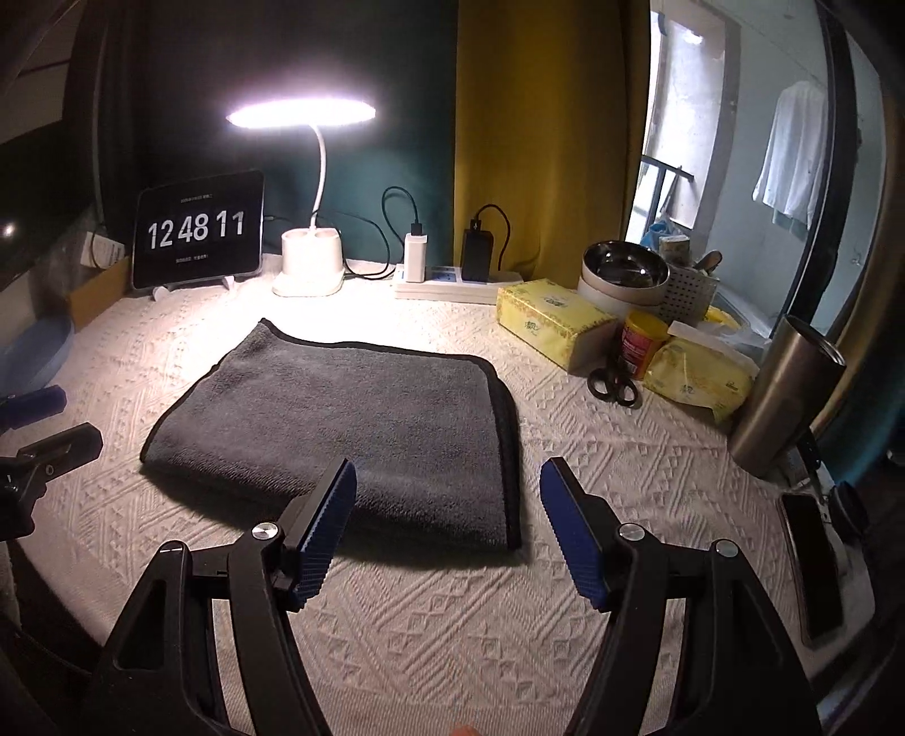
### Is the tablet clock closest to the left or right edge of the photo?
left

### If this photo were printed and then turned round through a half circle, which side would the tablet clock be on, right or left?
right

